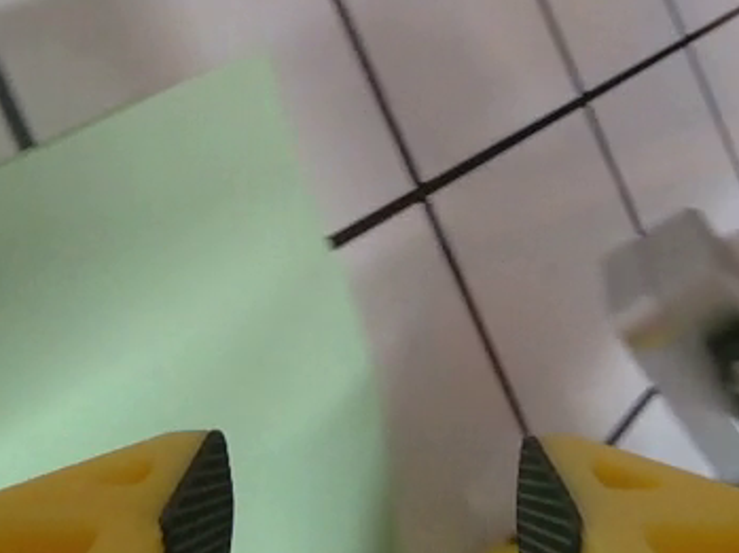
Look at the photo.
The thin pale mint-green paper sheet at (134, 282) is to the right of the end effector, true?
no
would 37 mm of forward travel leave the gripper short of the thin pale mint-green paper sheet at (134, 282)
yes
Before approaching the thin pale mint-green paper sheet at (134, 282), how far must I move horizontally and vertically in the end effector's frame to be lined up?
left: 49 mm and down: 27 mm
